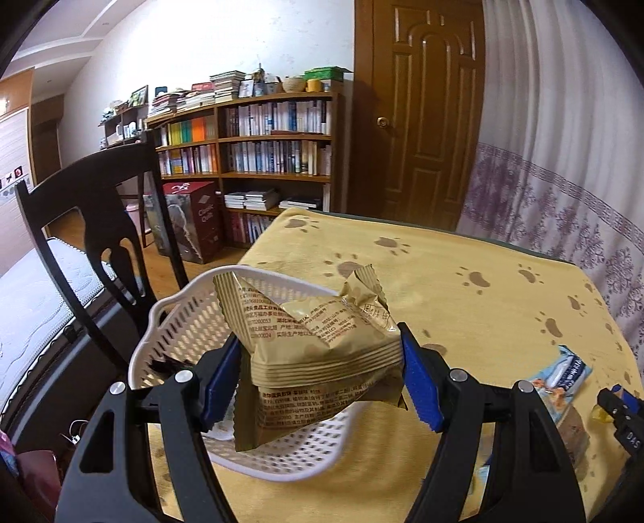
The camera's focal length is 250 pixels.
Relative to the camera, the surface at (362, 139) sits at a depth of 1.420 meters.
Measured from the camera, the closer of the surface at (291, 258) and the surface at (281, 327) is the surface at (281, 327).
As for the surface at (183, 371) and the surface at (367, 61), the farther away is the surface at (367, 61).
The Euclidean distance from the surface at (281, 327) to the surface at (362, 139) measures 1.583 meters.
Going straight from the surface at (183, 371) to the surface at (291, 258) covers 0.299 meters.
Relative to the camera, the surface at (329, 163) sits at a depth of 1.372 meters.
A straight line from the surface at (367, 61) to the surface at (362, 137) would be 0.524 meters long.
